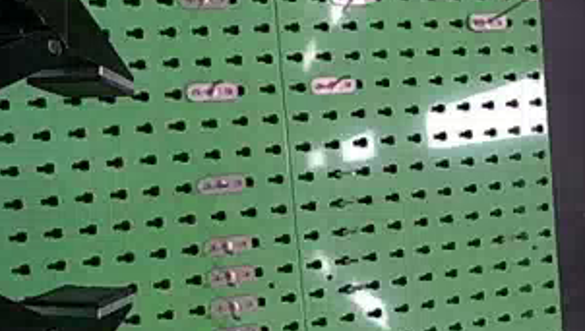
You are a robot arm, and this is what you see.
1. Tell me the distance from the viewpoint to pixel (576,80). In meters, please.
1.626 m
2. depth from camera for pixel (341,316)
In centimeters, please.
69.7 cm
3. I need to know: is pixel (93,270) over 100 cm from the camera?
No
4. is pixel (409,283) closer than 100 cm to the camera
Yes
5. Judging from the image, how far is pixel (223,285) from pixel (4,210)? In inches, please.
13.4 in
